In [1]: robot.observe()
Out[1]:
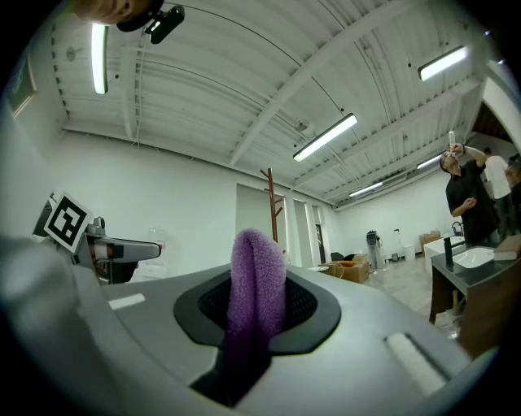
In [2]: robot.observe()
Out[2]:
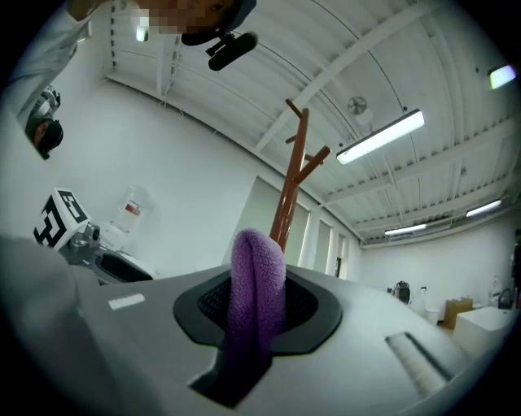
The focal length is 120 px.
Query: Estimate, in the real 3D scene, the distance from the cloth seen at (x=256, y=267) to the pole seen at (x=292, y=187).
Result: Roughly 0.19 meters.
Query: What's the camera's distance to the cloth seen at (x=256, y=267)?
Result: Roughly 0.07 meters.
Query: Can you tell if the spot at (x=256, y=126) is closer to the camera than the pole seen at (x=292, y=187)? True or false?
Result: False.
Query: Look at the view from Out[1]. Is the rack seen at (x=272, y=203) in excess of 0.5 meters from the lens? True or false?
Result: True.
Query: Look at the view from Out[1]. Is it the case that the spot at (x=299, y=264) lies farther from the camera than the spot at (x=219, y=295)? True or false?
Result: True.
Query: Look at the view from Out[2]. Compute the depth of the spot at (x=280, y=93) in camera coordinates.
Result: Roughly 1.17 meters.
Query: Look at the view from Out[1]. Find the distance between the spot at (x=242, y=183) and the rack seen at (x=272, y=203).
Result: Roughly 1.82 meters.
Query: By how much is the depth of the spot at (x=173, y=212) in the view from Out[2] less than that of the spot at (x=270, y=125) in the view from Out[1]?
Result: 0.49 meters.
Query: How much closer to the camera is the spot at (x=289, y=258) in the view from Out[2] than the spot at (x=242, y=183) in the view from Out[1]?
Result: 0.49 meters.
